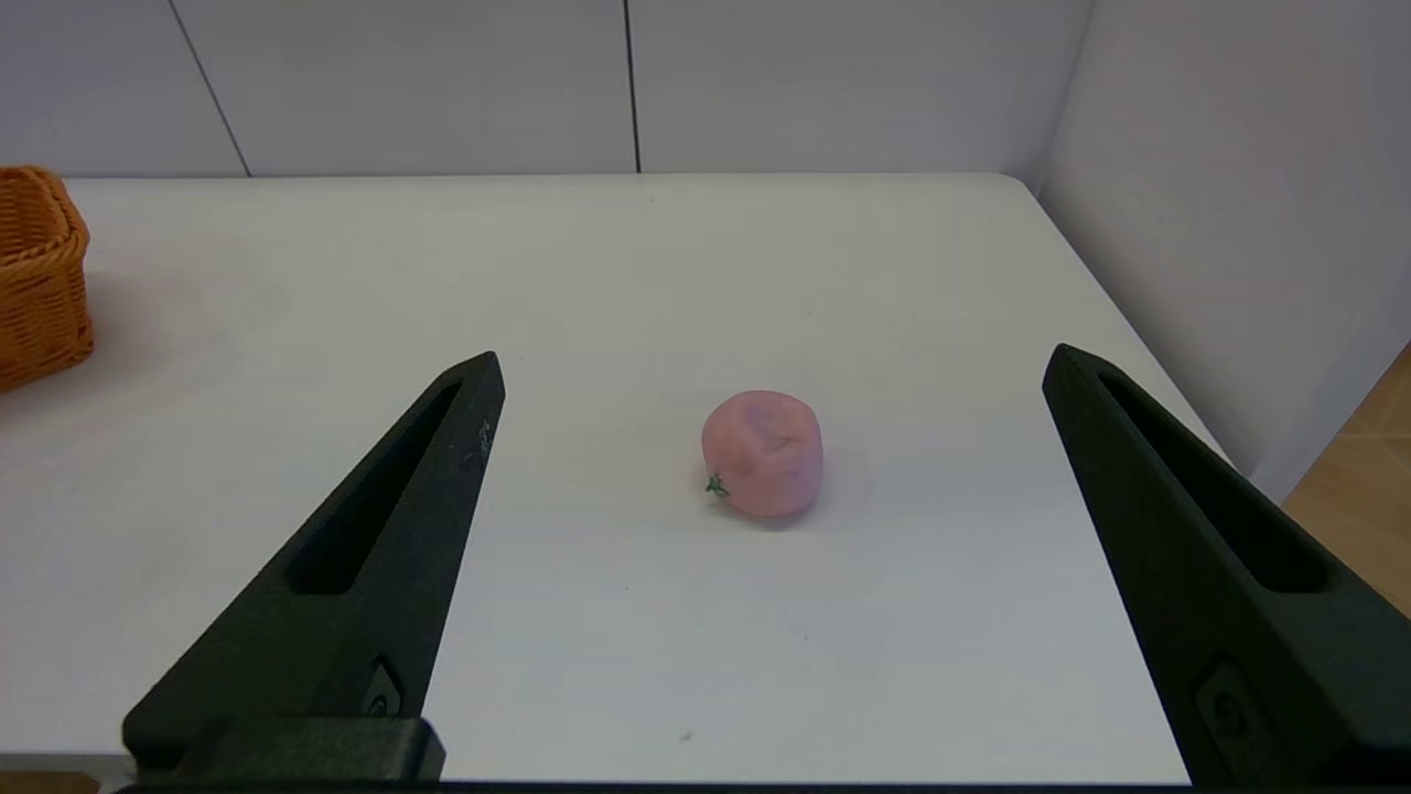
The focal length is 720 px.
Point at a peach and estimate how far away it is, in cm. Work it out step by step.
Location: (762, 437)
Edges: (762, 390), (762, 516)
Apparent span = 516 − 390 = 126 px
Physical span ≈ 6.9 cm
Depth = focal length × physical span ÷ apparent span = 720 × 6.9 ÷ 126 = 39.4 cm
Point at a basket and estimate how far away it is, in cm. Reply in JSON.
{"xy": [46, 329], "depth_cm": 49.0}
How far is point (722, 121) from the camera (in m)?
0.681
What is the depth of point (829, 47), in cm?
62.9
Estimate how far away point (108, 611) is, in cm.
36.1
